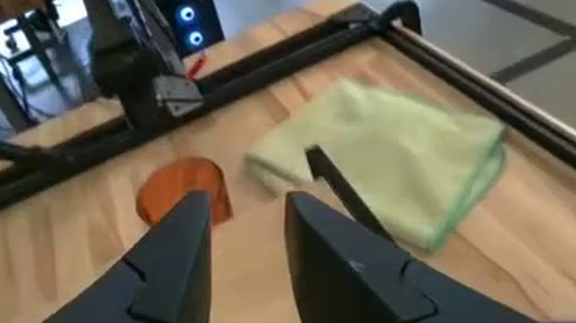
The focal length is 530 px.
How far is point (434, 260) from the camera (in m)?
0.495
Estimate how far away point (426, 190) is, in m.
0.550
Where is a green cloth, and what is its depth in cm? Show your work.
Pixel: (384, 163)
Endpoints: (287, 119), (485, 194)
Apparent size = √((485 − 287)² + (194 − 119)²) = 212 px
Physical size ≈ 25.2 cm
Depth = focal length × physical size ÷ apparent size = 530 × 25.2 ÷ 212 = 63.0 cm
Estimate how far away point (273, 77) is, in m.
0.803
